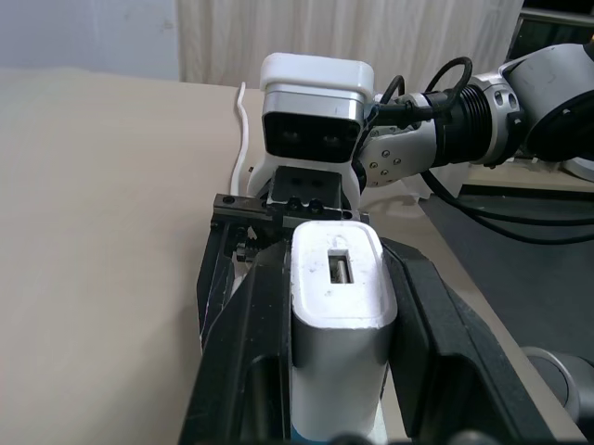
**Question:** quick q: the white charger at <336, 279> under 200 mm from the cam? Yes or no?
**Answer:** Yes

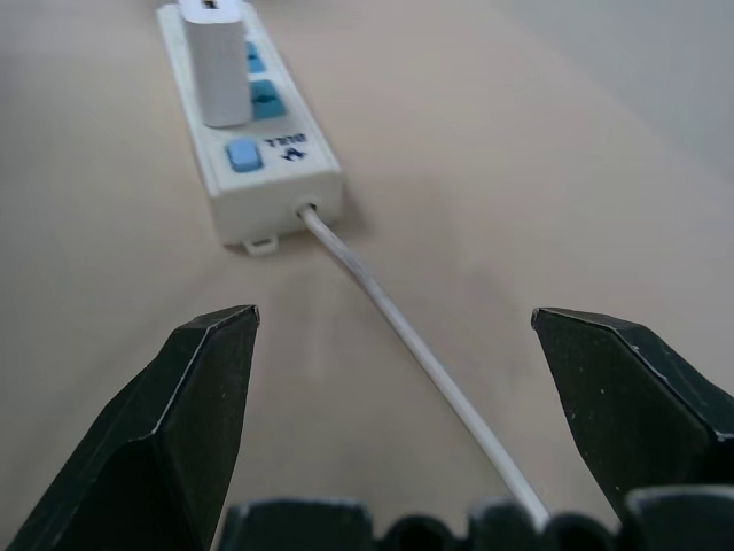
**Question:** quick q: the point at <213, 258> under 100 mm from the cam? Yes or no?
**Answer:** No

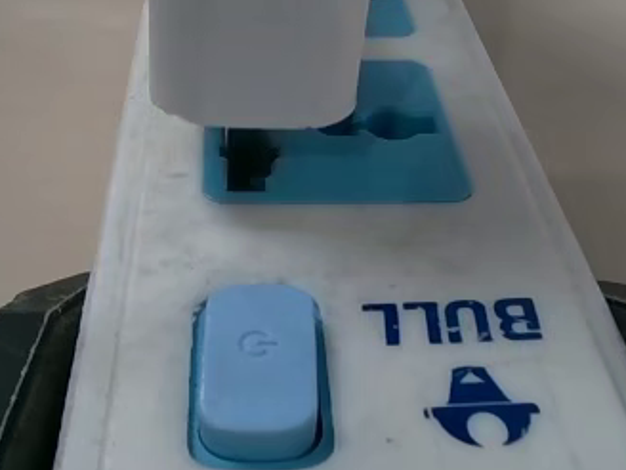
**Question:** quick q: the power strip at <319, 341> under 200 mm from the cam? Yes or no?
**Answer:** Yes

